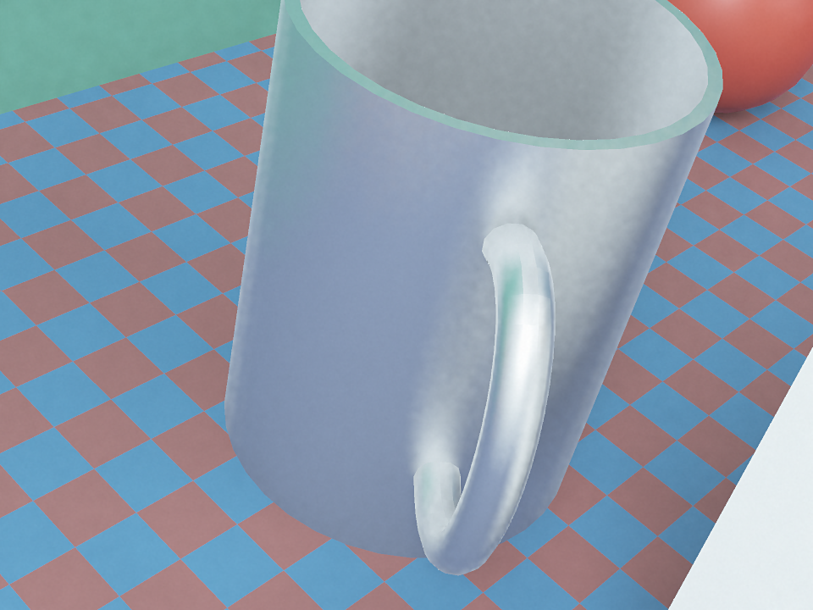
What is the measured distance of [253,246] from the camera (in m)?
0.262

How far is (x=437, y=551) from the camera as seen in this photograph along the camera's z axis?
0.767 feet

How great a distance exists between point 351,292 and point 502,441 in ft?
0.158

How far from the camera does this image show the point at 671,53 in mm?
260

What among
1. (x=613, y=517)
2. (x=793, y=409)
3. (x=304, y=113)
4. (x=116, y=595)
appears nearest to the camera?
(x=793, y=409)

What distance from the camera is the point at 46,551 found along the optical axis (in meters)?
0.262

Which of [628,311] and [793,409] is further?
[628,311]

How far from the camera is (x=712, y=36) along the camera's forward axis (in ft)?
1.376

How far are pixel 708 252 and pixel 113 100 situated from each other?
19.7 cm

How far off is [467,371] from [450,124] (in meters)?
0.055

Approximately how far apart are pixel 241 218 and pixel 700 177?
6.57 inches

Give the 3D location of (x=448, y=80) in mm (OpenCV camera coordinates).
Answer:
(10, -54, 296)

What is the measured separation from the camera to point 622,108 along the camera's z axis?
0.913ft

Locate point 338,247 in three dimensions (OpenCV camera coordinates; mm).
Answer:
(-13, -11, 233)

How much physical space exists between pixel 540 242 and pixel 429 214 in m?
0.021

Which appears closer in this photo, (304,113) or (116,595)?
(304,113)

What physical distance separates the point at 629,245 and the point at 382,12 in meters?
0.084

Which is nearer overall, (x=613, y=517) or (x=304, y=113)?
(x=304, y=113)

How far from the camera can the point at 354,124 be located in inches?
8.54

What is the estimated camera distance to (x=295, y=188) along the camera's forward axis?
0.774 ft

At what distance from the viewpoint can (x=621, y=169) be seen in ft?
0.711

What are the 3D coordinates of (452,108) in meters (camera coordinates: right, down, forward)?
(0.011, -0.048, 0.301)

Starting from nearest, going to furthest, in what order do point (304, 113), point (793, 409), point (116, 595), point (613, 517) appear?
1. point (793, 409)
2. point (304, 113)
3. point (116, 595)
4. point (613, 517)
